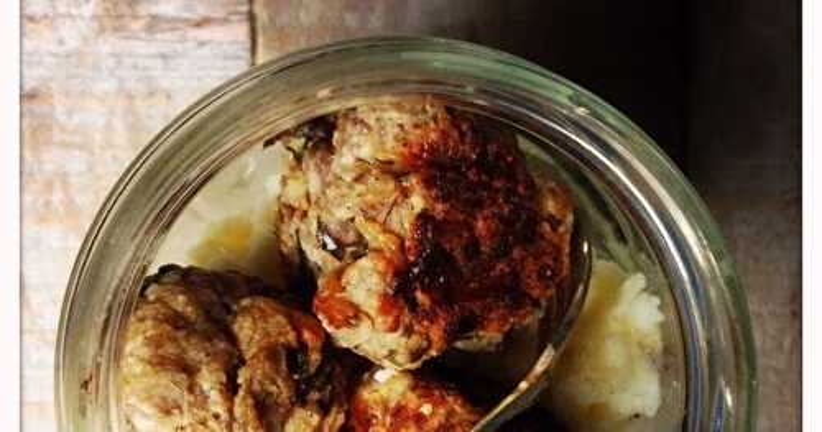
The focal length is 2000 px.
Depth estimate for the meatball at pixel (421, 229), please. [cm] No need to be exact. -> 29
Please report the distance between the lens and the spot at pixel (521, 283). [cm] No need to be exact. -> 30
Tell me the distance between the camera and the spot at pixel (66, 353). [cm] No need to be exact. -> 30
Check whether the distance from the camera to the spot at pixel (734, 91) exceeds 90 cm. True or false? -> false
